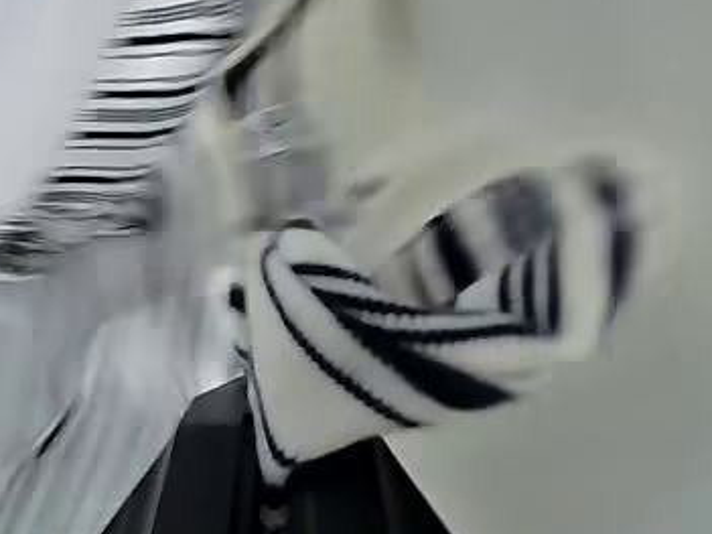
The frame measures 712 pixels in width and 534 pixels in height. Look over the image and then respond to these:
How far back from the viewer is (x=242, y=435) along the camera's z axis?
0.064 metres

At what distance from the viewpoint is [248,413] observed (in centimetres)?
6.5

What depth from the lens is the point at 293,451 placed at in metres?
0.064

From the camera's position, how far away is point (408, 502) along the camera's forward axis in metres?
0.062

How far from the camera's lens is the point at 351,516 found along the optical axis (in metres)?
0.060

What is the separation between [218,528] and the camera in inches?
2.25

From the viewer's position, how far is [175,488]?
0.060 meters

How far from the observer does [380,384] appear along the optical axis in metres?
0.068

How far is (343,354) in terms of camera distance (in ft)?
0.219
